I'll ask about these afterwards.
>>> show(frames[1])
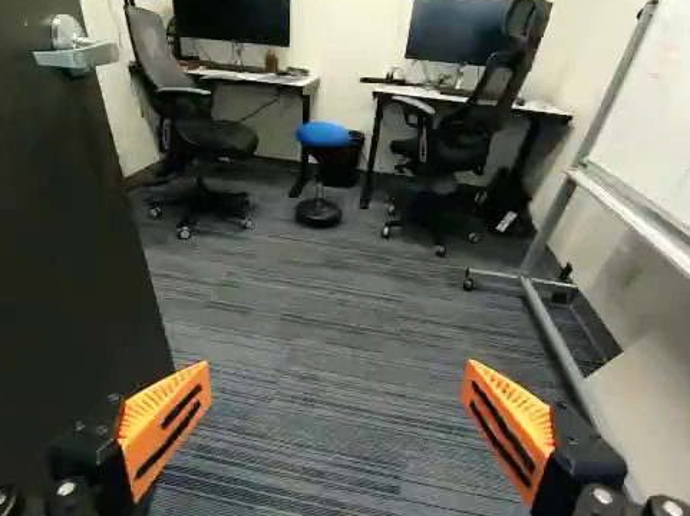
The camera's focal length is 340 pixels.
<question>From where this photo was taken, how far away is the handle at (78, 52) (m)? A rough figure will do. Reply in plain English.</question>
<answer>About 0.5 m from the camera.</answer>
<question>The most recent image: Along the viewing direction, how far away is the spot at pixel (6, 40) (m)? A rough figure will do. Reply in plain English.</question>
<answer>0.4 m from the camera.</answer>
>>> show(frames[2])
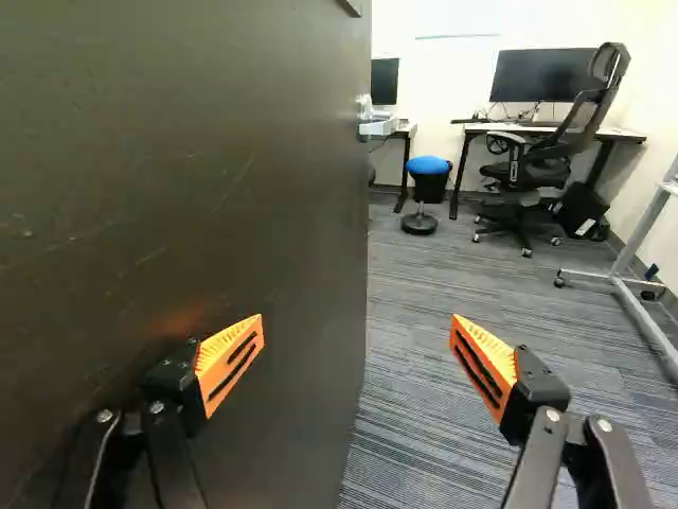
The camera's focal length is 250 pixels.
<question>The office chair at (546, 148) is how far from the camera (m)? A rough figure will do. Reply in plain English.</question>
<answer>The depth is 1.5 m.</answer>
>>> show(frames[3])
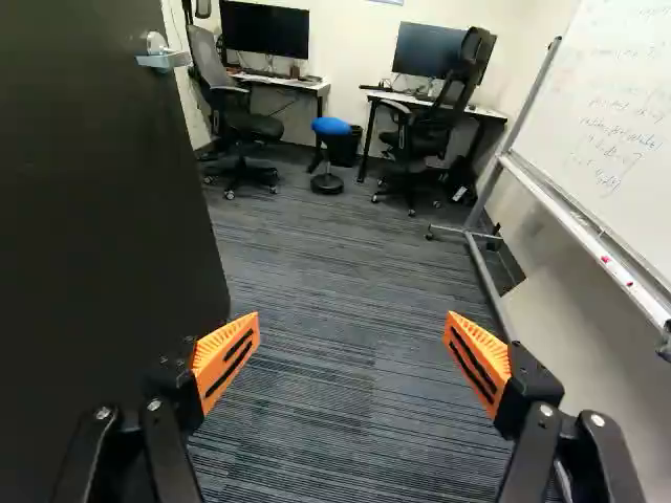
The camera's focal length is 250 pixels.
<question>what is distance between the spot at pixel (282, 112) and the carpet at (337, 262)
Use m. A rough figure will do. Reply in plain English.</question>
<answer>Somewhere around 2.2 m.</answer>
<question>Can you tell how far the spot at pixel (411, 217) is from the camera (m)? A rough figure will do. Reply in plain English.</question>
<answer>Close to 2.2 m.</answer>
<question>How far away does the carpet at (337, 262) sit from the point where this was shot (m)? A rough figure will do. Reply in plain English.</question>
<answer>That's 1.6 m.</answer>
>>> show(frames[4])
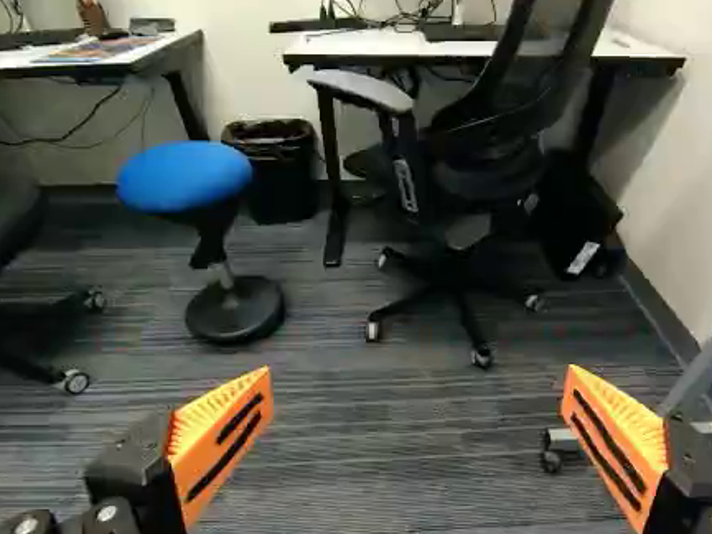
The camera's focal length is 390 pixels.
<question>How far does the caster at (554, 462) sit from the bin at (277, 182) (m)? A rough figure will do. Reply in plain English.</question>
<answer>~1.5 m</answer>
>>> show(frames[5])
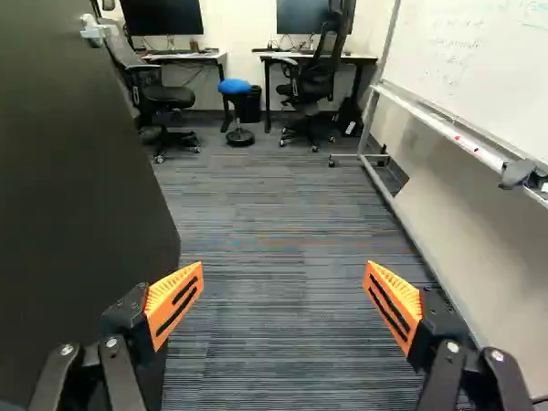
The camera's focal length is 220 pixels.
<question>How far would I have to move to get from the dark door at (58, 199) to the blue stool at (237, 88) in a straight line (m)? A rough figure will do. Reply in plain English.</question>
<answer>approx 2.0 m</answer>
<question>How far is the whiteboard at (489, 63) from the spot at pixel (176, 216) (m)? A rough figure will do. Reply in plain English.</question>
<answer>They're about 1.7 m apart.</answer>
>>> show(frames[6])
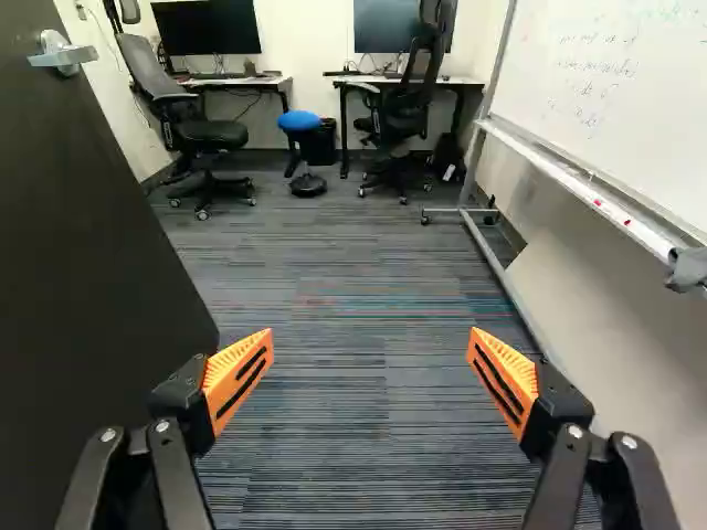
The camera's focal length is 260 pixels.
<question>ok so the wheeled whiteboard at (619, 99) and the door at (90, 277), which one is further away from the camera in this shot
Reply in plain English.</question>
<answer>The wheeled whiteboard sits farther back.</answer>
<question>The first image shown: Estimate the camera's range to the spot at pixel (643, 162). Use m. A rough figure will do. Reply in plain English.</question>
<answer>The depth is 1.2 m.</answer>
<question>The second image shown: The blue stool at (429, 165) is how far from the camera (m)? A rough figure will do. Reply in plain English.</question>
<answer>Its depth is about 1.8 m.</answer>
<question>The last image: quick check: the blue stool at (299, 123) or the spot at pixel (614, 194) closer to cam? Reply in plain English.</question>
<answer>Looks like the spot at pixel (614, 194).</answer>
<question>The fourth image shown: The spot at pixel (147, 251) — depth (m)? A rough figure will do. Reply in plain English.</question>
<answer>I'd estimate 1.8 m.</answer>
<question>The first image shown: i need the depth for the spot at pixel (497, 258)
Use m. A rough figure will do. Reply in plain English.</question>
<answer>2.2 m or so.</answer>
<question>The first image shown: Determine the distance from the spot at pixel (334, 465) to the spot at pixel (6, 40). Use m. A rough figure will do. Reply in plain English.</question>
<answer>About 1.1 m.</answer>
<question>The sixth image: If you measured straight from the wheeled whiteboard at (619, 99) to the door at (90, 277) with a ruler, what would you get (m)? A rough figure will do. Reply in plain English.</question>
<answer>About 1.4 m.</answer>
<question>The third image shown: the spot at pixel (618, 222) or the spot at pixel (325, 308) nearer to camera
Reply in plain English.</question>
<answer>I'd say the spot at pixel (618, 222).</answer>
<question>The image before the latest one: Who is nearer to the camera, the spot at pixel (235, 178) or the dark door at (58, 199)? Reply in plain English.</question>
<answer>The closer one is the dark door at (58, 199).</answer>
